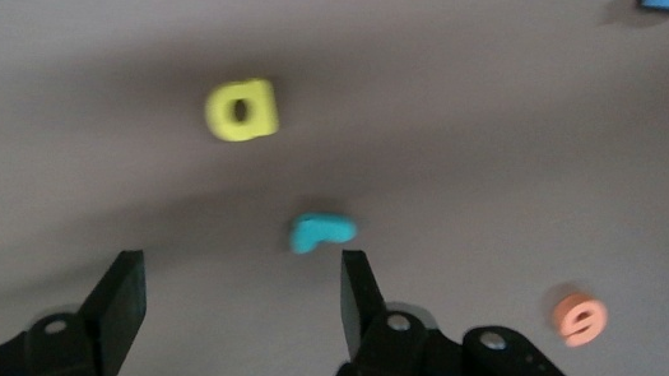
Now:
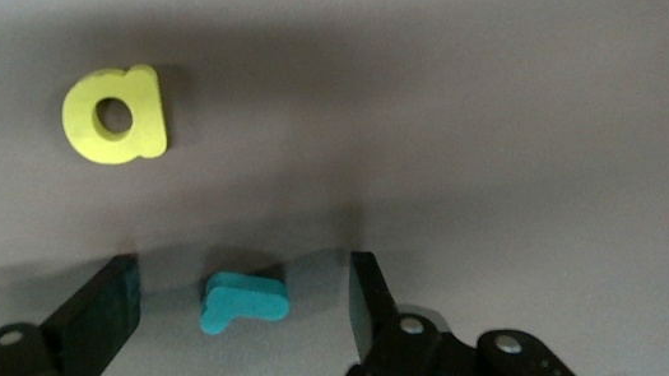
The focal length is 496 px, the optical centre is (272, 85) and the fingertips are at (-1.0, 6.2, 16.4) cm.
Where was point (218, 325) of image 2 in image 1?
[306, 246]
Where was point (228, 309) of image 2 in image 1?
[313, 235]
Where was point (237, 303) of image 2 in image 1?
[319, 231]
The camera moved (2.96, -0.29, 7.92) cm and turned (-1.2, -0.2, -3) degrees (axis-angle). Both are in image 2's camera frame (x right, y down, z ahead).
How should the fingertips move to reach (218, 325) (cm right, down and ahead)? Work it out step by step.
Same point in image 1: (306, 246)
Lens distortion: small
With the camera's turn undone = (306, 246) rotated by (1.2, 0.2, 3) degrees = (299, 236)
Shift in y = 236 - 325 = -89 px
Pixels from centre = 236 - 85 = 151 px
Depth = (focal length · move down - pixels from centre · move ahead) / shift = (496 · (-0.29) - 151 · 7.92) / (-89) = (-143.84 - 1195.92) / (-89) = -1339.76 / (-89) = 15.1 cm
Right of the camera = (x - centre x) · depth / focal length = (218 - 272) · 15.1 / 496 = -1.6 cm
Down from the camera = (y - centre y) · depth / focal length = (325 - 85) · 15.1 / 496 = 7.3 cm
Offset = (right, down, depth) - fingertips = (-1.6, 7.3, 15.1) - (-1.0, 6.2, 16.4) = (-0.6, 1.1, -1.3) cm
Would closing now pinch that exact spot? maybe
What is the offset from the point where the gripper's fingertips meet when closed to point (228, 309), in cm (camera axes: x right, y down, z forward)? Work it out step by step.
Same point in image 1: (313, 235)
Lens distortion: small
With the camera's turn undone = (313, 235) rotated by (1.2, 0.2, 3) degrees = (307, 226)
Shift in y = 226 - 309 = -83 px
Pixels from centre = 226 - 85 = 141 px
Depth = (focal length · move down - pixels from centre · move ahead) / shift = (496 · (-0.29) - 141 · 7.92) / (-83) = (-143.84 - 1116.72) / (-83) = -1260.56 / (-83) = 15.2 cm
Right of the camera = (x - centre x) · depth / focal length = (228 - 272) · 15.2 / 496 = -1.3 cm
Down from the camera = (y - centre y) · depth / focal length = (309 - 85) · 15.2 / 496 = 6.9 cm
Offset = (right, down, depth) - fingertips = (-1.3, 6.9, 15.2) - (-1.0, 6.2, 16.4) = (-0.3, 0.7, -1.2) cm
Would closing now pinch that exact spot? yes
